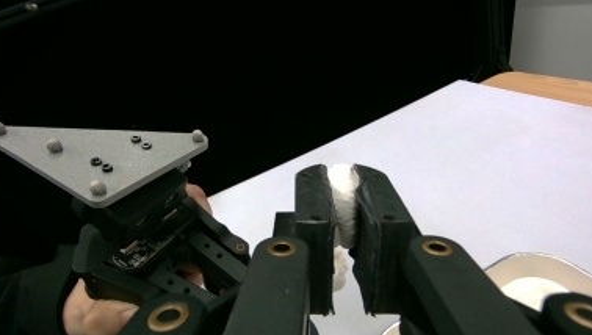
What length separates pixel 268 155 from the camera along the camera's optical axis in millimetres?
1024

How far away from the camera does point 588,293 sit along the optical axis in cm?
20.2

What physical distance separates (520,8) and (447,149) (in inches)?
44.22

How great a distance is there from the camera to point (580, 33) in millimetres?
1044

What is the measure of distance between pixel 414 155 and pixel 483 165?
0.269 feet

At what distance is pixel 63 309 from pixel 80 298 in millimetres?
16

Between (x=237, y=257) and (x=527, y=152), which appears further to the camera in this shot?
(x=527, y=152)

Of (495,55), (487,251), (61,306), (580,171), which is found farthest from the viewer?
(495,55)

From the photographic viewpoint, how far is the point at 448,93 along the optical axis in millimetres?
538

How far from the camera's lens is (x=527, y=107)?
421 millimetres

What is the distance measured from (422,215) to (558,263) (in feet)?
0.395

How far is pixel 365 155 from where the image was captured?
17.99 inches

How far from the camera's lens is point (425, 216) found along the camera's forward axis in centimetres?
32.0

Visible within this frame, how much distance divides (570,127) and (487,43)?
0.978 meters

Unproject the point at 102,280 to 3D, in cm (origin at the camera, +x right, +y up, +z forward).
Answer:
(-9.7, -5.7, 17.3)

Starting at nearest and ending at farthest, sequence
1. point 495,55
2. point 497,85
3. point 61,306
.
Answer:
point 61,306
point 497,85
point 495,55

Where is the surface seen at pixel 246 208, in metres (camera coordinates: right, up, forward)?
(-0.064, -0.054, 0.445)

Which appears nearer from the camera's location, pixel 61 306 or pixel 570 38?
pixel 61 306

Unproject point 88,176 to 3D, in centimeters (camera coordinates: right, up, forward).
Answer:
(-9.0, -0.4, 15.1)

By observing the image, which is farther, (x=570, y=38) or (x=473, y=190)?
(x=570, y=38)

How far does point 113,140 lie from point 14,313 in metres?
0.152

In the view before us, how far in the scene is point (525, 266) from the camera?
23.0 centimetres

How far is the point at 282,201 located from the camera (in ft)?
1.410
